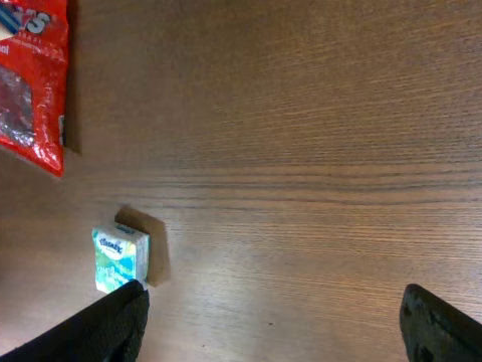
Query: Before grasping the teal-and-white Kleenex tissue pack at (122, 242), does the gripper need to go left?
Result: yes
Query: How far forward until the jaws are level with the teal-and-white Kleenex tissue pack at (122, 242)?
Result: 0.185 metres
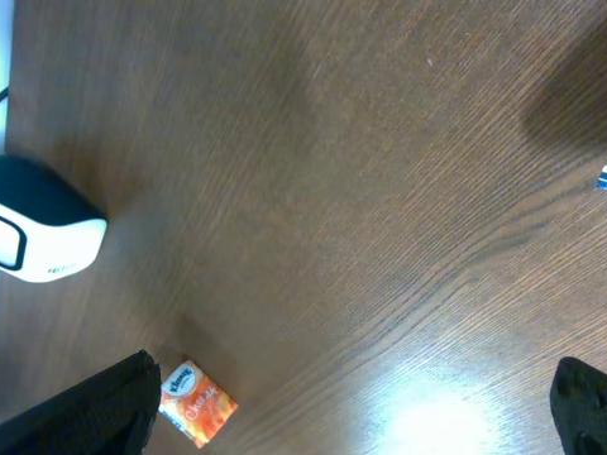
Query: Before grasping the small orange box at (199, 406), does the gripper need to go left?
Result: yes
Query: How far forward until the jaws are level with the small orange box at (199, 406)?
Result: 0.240 metres
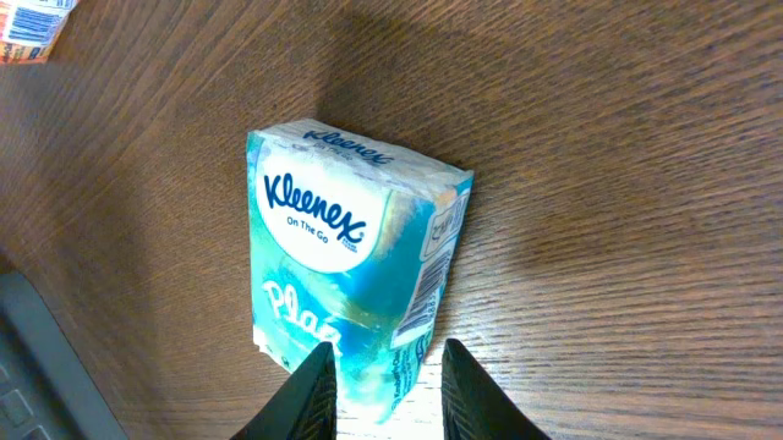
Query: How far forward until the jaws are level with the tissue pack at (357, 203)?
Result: 0.005 metres
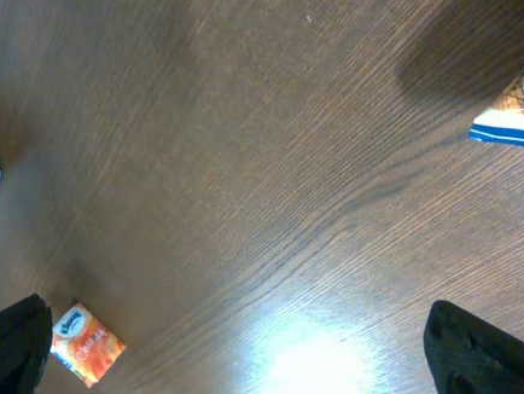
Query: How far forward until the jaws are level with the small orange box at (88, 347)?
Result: 0.240 metres
